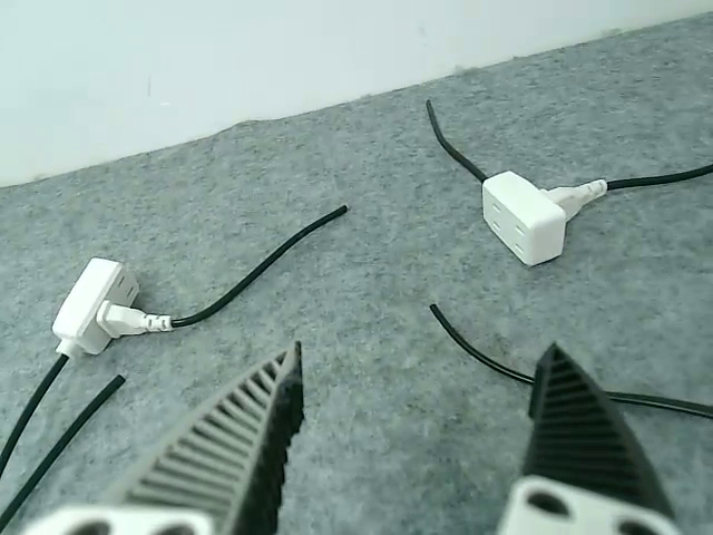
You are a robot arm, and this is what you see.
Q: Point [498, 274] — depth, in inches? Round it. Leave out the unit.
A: 10
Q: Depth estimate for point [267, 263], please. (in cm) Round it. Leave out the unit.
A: 29
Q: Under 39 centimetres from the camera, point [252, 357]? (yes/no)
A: yes
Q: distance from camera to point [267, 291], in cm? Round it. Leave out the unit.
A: 28
